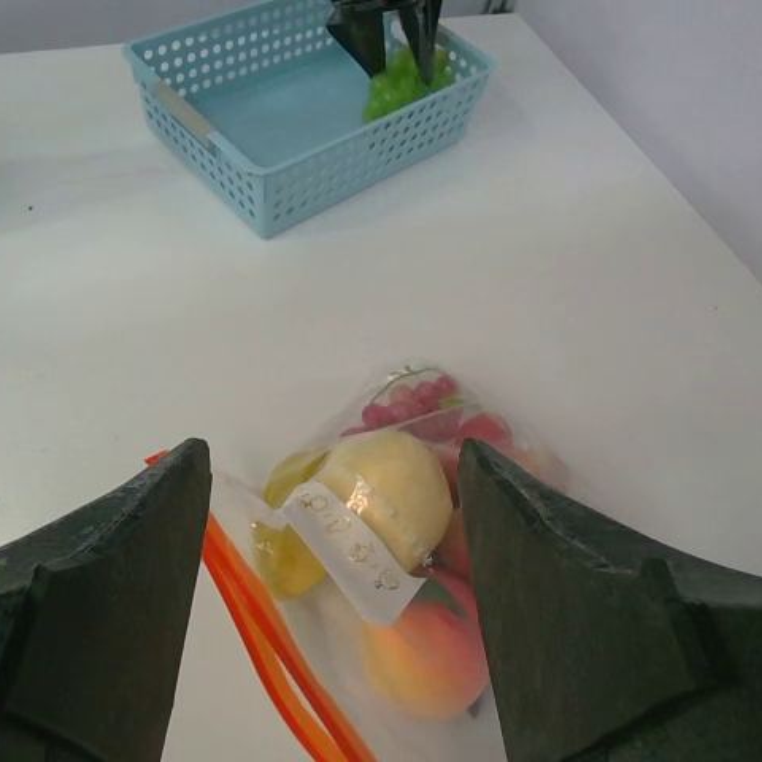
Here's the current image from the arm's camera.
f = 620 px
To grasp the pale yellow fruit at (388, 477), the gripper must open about 7 centimetres.
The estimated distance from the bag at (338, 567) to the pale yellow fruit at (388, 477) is 5 centimetres.
